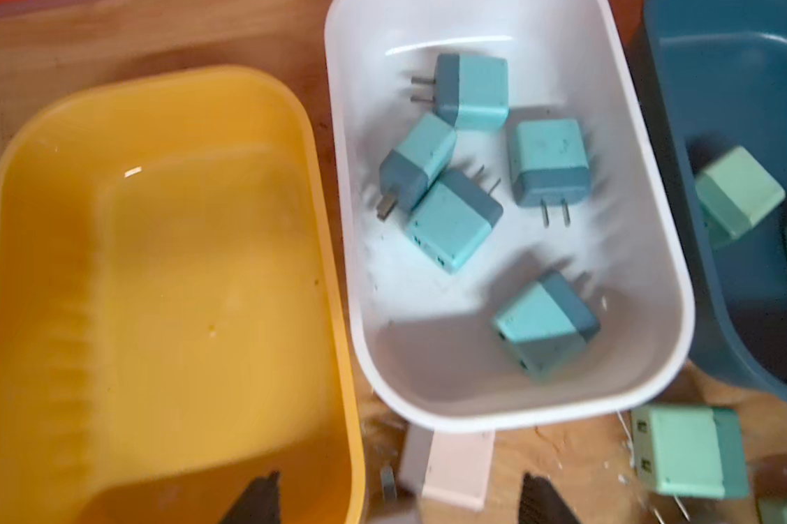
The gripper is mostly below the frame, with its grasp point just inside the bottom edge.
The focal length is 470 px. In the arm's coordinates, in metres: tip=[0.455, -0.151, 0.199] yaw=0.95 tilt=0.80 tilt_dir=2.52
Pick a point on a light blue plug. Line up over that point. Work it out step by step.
Light blue plug: at (456, 216)
Going straight down, the gripper lands at: (391, 441)
Gap right in the picture: about 0.038 m
Gap up in the picture: about 0.113 m
Picture right, in the arm's axes = (cos(yaw), sin(yaw)) = (cos(0.95), sin(0.95)) = (0.582, 0.813)
Picture up, in the arm's axes = (-sin(yaw), cos(yaw)) = (-0.813, 0.582)
Move = gap right * picture right + gap up * picture up = 0.038 * (0.582, 0.813) + 0.113 * (-0.813, 0.582) = (-0.070, 0.097) m
Goal = tip + move = (0.455, -0.151) + (-0.070, 0.097) = (0.385, -0.054) m
Length of the move = sqrt((-0.070)^2 + 0.097^2) = 0.120 m
Lined up already (within 0.02 m)? 0.120 >= 0.02, so no
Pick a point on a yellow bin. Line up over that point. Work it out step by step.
Yellow bin: at (167, 364)
Going straight down, the gripper lands at: (391, 441)
Gap right in the picture: about -0.130 m
Gap up in the picture: about 0.040 m
Picture right, in the arm's axes = (cos(yaw), sin(yaw)) = (cos(0.95), sin(0.95)) = (0.582, 0.813)
Picture up, in the arm's axes = (-sin(yaw), cos(yaw)) = (-0.813, 0.582)
Move = gap right * picture right + gap up * picture up = -0.130 * (0.582, 0.813) + 0.040 * (-0.813, 0.582) = (-0.108, -0.082) m
Goal = tip + move = (0.455, -0.151) + (-0.108, -0.082) = (0.347, -0.233) m
Length of the move = sqrt((-0.108)^2 + (-0.082)^2) = 0.136 m
Lined up already (within 0.02 m)? 0.136 >= 0.02, so no
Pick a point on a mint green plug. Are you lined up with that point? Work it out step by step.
Mint green plug: at (740, 192)
Going straight down, the gripper lands at: (391, 441)
Gap right in the picture: about 0.204 m
Gap up in the picture: about 0.126 m
Picture right, in the arm's axes = (cos(yaw), sin(yaw)) = (cos(0.95), sin(0.95)) = (0.582, 0.813)
Picture up, in the arm's axes = (-sin(yaw), cos(yaw)) = (-0.813, 0.582)
Move = gap right * picture right + gap up * picture up = 0.204 * (0.582, 0.813) + 0.126 * (-0.813, 0.582) = (0.016, 0.239) m
Goal = tip + move = (0.455, -0.151) + (0.016, 0.239) = (0.471, 0.088) m
Length of the move = sqrt(0.016^2 + 0.239^2) = 0.240 m
Lined up (within 0.02 m)? 0.240 >= 0.02, so no
